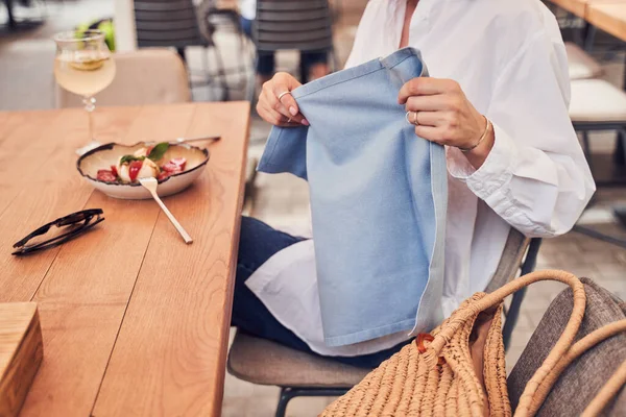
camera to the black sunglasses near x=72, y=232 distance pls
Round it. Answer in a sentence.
The photo places the black sunglasses near x=72, y=232 at a depth of 1.4 metres.
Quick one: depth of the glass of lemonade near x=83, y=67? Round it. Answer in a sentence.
The glass of lemonade near x=83, y=67 has a depth from the camera of 1.8 metres.
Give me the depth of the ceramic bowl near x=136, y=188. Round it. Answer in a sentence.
From the lens, the ceramic bowl near x=136, y=188 is about 1.5 metres away.
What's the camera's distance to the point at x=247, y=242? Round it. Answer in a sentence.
From the lens, the point at x=247, y=242 is about 1.7 metres away.
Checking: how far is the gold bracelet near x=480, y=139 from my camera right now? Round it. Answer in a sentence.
The distance between the lens and the gold bracelet near x=480, y=139 is 1.4 metres.
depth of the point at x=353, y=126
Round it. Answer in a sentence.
From where the picture was taken, the point at x=353, y=126 is about 1.5 metres away.
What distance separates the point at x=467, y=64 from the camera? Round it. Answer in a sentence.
The point at x=467, y=64 lies at roughly 1.5 metres from the camera.
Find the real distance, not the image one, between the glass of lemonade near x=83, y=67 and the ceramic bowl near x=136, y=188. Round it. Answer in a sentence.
The distance of the glass of lemonade near x=83, y=67 from the ceramic bowl near x=136, y=188 is about 0.4 metres.
